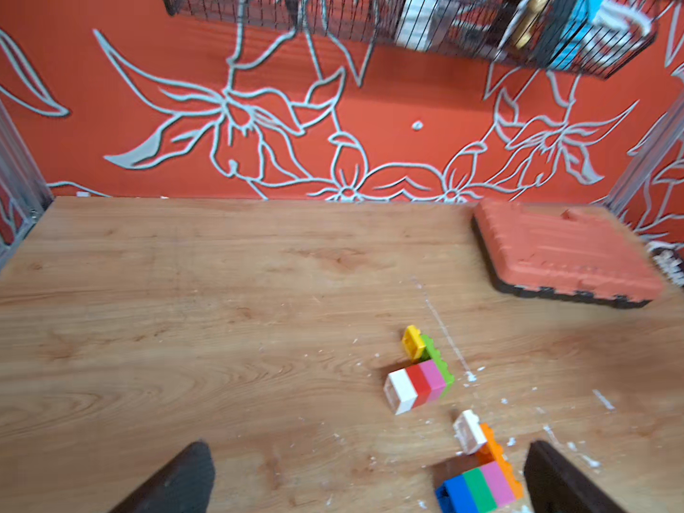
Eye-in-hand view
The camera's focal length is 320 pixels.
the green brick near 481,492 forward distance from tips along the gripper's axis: 11.0 centimetres
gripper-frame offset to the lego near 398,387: Right 3.3 centimetres, down 16.2 centimetres, forward 18.9 centimetres
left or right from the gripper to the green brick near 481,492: Right
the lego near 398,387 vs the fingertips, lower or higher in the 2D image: Higher
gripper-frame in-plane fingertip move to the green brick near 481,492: Right 10.1 centimetres, down 20.1 centimetres
